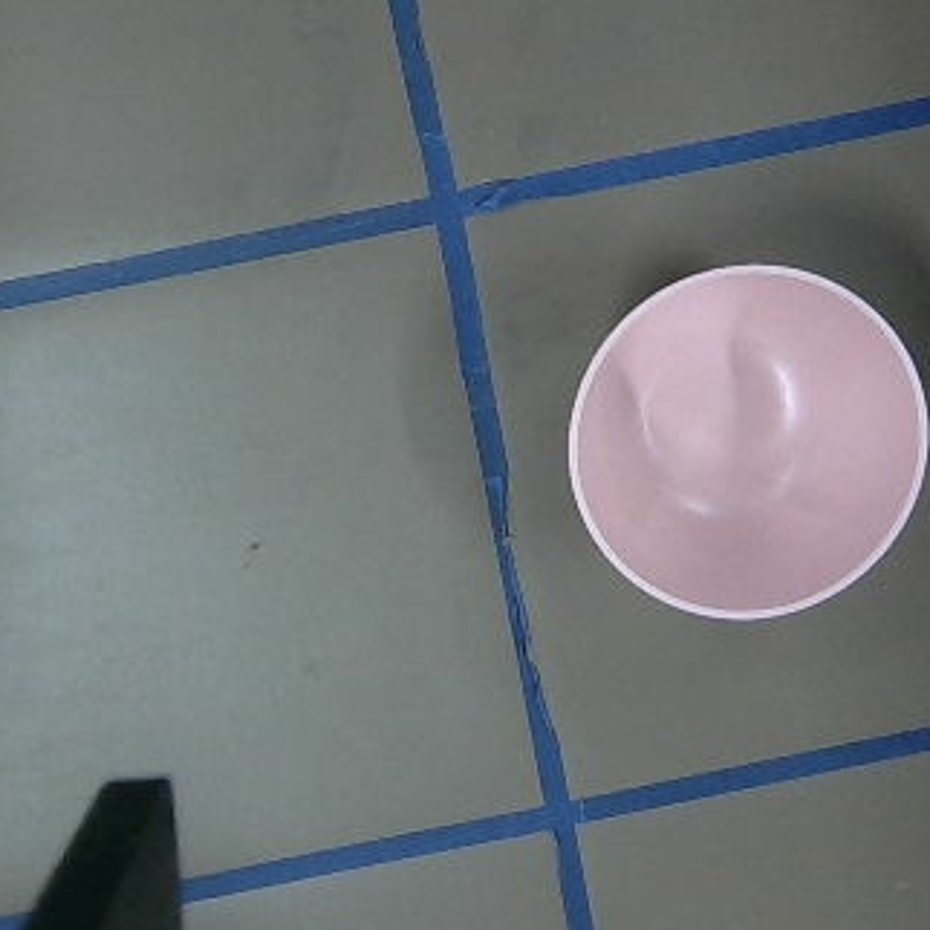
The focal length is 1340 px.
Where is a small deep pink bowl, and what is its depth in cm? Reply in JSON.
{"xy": [749, 408], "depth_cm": 48.8}
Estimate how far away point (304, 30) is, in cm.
46.2
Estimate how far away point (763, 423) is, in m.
0.49
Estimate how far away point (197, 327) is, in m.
0.48
